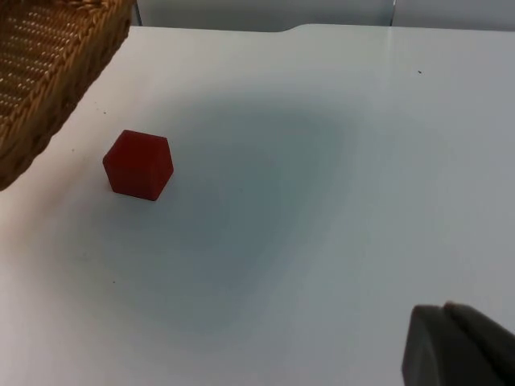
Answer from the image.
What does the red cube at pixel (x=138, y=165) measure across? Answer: 7.5 centimeters.
